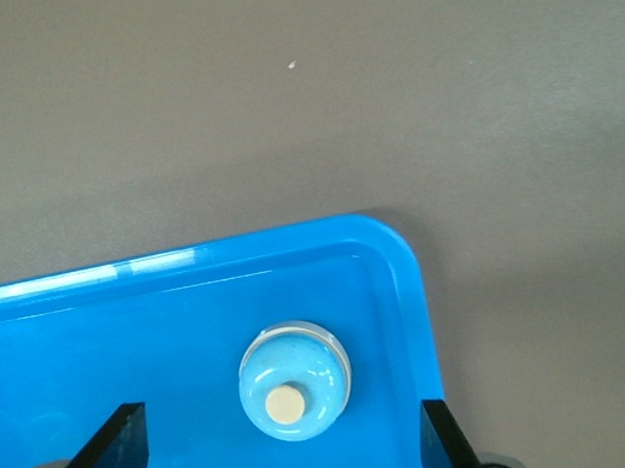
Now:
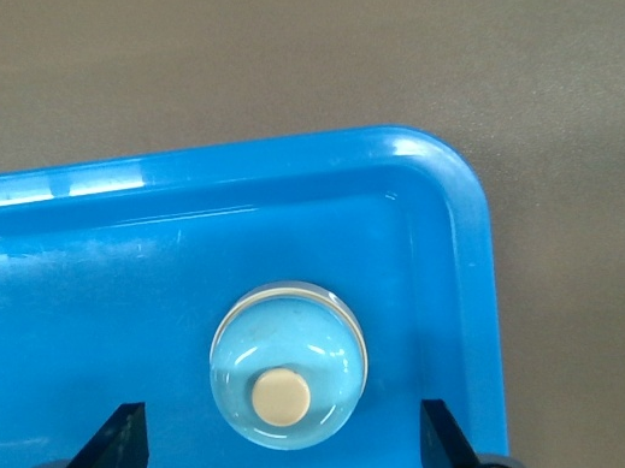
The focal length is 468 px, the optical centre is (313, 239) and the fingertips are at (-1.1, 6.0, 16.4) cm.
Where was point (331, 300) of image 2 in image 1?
[320, 333]
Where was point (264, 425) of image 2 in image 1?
[276, 424]
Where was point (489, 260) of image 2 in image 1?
[423, 301]
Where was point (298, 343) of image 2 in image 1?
[295, 367]
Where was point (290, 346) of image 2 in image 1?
[290, 370]
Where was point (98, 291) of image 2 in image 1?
[159, 336]
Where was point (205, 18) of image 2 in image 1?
[217, 140]
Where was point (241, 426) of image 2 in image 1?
[262, 425]
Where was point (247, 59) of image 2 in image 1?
[249, 167]
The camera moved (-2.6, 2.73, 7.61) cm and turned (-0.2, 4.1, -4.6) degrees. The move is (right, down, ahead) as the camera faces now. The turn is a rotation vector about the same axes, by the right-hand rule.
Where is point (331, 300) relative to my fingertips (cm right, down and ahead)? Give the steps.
In image 1: (320, 333)
Lens distortion: small
Corrected for the turn = (320, 333) rotated by (0.2, -4.1, 4.6) degrees = (279, 330)
Shift in x = 279 - 331 = -52 px
Pixels from centre = 279 - 313 = -34 px
Depth = (focal length * move right - pixels from centre * move ahead) / shift = (468 * (-2.6) - (-34) * 7.61) / (-52) = (-1216.8 - (-258.74)) / (-52) = -958.06 / (-52) = 18.4 cm
Right of the camera = (x - centre x) * depth / focal length = (331 - 313) * 18.4 / 468 = 0.7 cm
Down from the camera = (y - centre y) * depth / focal length = (300 - 239) * 18.4 / 468 = 2.4 cm
From the fingertips = (right, down, depth) - fingertips = (0.7, 2.4, 18.4) - (-1.1, 6.0, 16.4) = (1.8, -3.6, 2.0) cm
Between the fingers? no
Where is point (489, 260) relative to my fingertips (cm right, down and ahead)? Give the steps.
In image 1: (423, 301)
Lens distortion: small
Corrected for the turn = (423, 301) rotated by (0.2, -4.1, 4.6) degrees = (383, 306)
Shift in x = 383 - 489 = -106 px
Pixels from centre = 383 - 313 = 70 px
Depth = (focal length * move right - pixels from centre * move ahead) / shift = (468 * (-2.6) - 70 * 7.61) / (-106) = (-1216.8 - 532.7) / (-106) = -1749.5 / (-106) = 16.5 cm
Right of the camera = (x - centre x) * depth / focal length = (489 - 313) * 16.5 / 468 = 6.2 cm
Down from the camera = (y - centre y) * depth / focal length = (260 - 239) * 16.5 / 468 = 0.7 cm
From the fingertips = (right, down, depth) - fingertips = (6.2, 0.7, 16.5) - (-1.1, 6.0, 16.4) = (7.3, -5.3, 0.1) cm
Between the fingers? no
